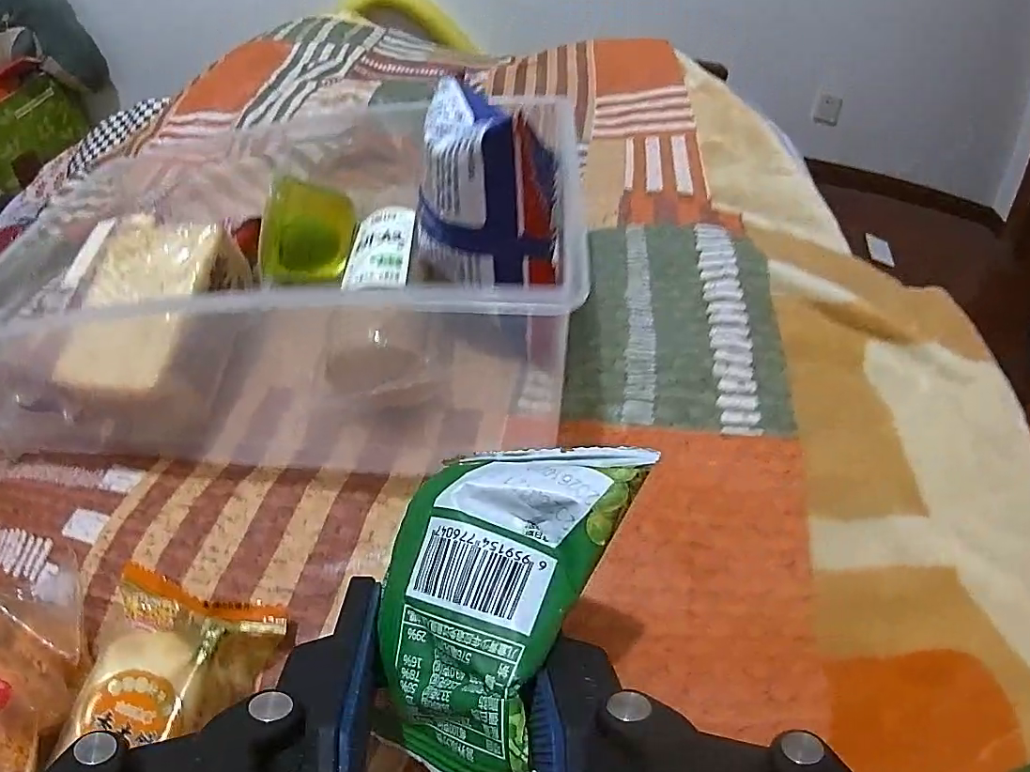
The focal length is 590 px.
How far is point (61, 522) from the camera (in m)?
0.151
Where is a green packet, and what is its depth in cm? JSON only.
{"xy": [502, 540], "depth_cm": 8.5}
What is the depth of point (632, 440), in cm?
14.8
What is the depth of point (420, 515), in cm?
9.1
